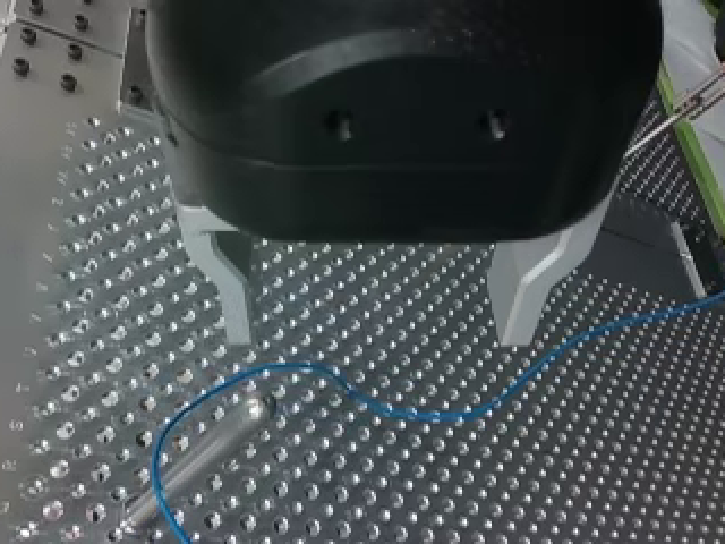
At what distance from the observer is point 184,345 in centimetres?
40.5

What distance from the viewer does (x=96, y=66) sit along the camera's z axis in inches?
18.69

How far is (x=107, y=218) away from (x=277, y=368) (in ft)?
0.458

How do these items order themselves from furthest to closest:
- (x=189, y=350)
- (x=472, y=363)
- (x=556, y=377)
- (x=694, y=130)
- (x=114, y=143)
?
(x=694, y=130), (x=556, y=377), (x=472, y=363), (x=114, y=143), (x=189, y=350)

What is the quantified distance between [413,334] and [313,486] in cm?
14.8

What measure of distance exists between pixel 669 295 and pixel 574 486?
29.8cm

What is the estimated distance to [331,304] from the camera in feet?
1.571

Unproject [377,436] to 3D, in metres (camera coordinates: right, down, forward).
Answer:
(0.010, 0.106, 0.442)

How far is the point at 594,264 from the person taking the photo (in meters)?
0.685

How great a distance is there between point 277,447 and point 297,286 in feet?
0.388

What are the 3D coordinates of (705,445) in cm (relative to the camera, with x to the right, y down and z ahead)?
(30.6, 15.5, 62.9)

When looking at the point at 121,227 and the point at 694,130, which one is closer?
the point at 121,227

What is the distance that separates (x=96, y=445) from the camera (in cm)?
34.6

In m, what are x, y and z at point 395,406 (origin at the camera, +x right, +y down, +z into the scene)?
(0.022, 0.091, 0.463)

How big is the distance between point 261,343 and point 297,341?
26mm

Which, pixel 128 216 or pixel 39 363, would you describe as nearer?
pixel 39 363

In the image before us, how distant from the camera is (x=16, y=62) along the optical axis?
439 millimetres

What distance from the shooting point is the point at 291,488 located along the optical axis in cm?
39.2

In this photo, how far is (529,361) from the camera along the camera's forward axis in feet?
1.838

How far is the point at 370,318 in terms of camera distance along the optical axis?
1.613 feet

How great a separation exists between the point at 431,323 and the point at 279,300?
12.8 centimetres

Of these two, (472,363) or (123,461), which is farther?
(472,363)

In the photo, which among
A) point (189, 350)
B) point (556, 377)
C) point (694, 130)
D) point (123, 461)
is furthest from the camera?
point (694, 130)
